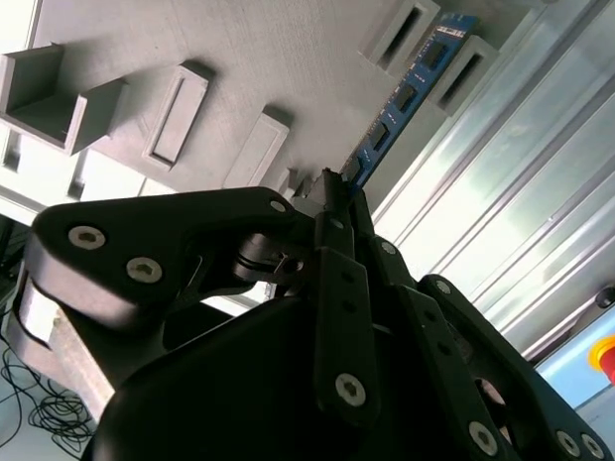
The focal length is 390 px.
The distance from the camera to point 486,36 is 0.19 m.
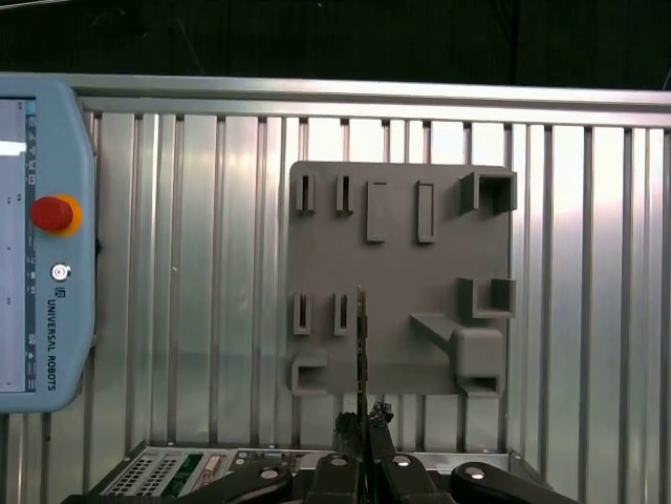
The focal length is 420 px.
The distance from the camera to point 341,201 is 0.37 m.
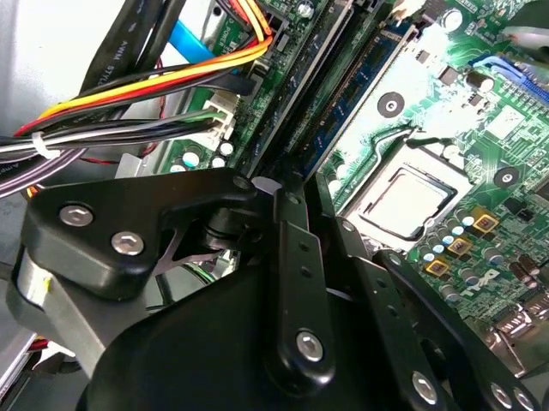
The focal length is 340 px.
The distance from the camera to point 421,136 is 0.16 m.
